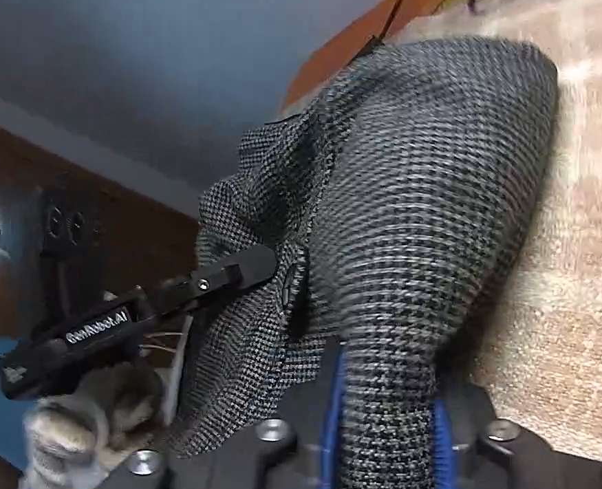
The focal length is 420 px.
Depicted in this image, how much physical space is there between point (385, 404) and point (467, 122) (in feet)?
0.22

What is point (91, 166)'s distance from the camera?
1.48m

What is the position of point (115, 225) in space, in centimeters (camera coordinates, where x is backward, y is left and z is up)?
(-154.2, 71.9, 6.8)

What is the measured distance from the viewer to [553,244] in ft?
0.32

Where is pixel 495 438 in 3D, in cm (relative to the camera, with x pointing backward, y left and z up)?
(-6.5, -3.3, -3.5)

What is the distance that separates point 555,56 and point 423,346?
0.361ft

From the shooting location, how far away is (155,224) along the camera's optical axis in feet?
5.39

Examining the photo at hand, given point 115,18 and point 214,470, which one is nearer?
point 214,470

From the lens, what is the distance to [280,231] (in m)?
0.17

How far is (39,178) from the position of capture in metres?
1.37

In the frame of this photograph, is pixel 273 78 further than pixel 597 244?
Yes

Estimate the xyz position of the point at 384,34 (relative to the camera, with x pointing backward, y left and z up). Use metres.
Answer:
(-0.264, -0.052, 0.144)

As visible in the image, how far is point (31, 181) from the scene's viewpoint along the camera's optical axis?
134.8 centimetres

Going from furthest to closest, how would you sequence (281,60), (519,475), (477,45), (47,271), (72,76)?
1. (72,76)
2. (281,60)
3. (47,271)
4. (477,45)
5. (519,475)

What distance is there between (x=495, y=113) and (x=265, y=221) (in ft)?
0.34

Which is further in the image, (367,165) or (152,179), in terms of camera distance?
(152,179)

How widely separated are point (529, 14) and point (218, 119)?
0.73 m

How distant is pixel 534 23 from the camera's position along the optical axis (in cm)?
13.0

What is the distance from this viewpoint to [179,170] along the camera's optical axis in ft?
4.79

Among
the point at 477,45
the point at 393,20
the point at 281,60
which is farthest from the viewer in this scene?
the point at 281,60

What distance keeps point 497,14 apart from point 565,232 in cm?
11.6

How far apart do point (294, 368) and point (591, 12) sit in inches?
6.11

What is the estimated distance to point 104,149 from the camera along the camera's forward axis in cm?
150.4
